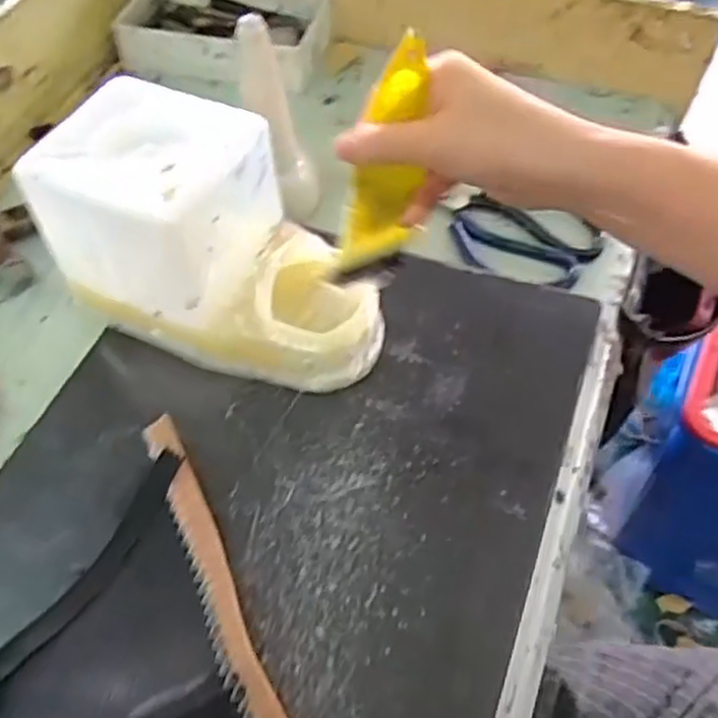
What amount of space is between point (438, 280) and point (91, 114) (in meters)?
0.243

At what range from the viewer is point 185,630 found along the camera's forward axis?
1.151 ft

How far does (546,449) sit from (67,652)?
0.900ft

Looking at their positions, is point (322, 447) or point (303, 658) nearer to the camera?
point (303, 658)

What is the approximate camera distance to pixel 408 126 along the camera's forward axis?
1.172 feet

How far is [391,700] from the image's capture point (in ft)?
1.155

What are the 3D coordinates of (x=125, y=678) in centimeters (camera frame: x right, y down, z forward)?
(-10.8, 14.8, 34.1)

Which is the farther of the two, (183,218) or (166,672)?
(183,218)

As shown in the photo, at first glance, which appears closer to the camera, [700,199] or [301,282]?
[700,199]

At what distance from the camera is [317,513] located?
1.339 feet

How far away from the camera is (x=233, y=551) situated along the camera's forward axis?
0.397 metres

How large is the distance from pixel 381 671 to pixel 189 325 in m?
0.215

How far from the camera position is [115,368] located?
0.467 metres

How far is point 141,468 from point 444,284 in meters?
0.231

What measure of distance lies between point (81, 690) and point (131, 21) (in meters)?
0.613

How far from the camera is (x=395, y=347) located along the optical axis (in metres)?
0.477

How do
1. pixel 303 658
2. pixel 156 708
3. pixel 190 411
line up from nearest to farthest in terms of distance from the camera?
pixel 156 708 → pixel 303 658 → pixel 190 411

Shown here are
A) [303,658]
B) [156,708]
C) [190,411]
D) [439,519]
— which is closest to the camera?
[156,708]

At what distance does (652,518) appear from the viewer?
1142 millimetres

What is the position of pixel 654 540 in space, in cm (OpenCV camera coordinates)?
(44.2, 27.2, 115.3)

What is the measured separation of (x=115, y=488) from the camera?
40.9 centimetres

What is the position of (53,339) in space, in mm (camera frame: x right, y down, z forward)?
(-221, -14, 529)

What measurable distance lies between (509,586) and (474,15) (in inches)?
19.61
